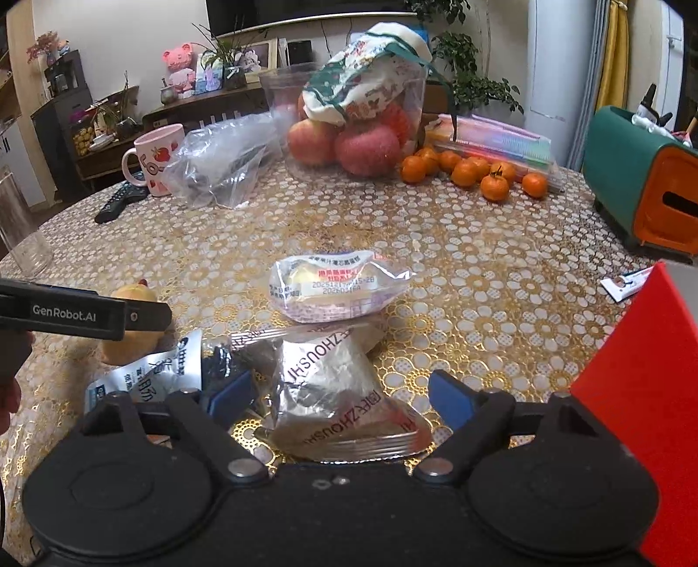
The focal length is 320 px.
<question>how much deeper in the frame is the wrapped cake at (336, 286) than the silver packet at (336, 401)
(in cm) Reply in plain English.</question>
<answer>That's about 3.7 cm.</answer>
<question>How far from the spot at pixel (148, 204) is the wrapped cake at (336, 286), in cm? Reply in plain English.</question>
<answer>Estimated: 40.5 cm.</answer>
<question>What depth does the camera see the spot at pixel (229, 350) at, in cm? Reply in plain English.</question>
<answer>It's roughly 18.5 cm from the lens.</answer>
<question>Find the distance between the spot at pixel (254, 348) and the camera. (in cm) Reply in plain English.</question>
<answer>It's roughly 17.8 cm from the lens.</answer>
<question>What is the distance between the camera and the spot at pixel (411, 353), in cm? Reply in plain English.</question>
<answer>Depth: 20.9 cm.</answer>
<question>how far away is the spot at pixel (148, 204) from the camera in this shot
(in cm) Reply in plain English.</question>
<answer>Roughly 42.6 cm.</answer>
